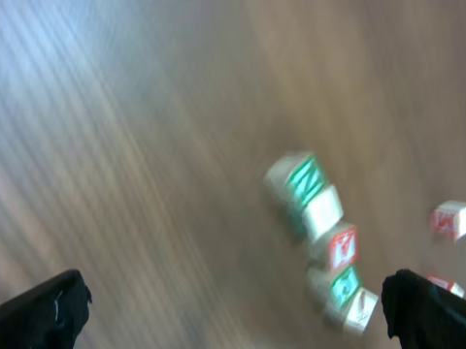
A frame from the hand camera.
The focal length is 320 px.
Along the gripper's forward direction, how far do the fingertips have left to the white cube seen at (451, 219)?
229 millimeters
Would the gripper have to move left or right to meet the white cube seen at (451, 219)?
right
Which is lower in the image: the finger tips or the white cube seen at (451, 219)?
the finger tips
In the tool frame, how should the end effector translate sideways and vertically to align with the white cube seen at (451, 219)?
right 243 millimeters and down 131 millimeters
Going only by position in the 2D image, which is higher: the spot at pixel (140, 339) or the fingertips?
the fingertips
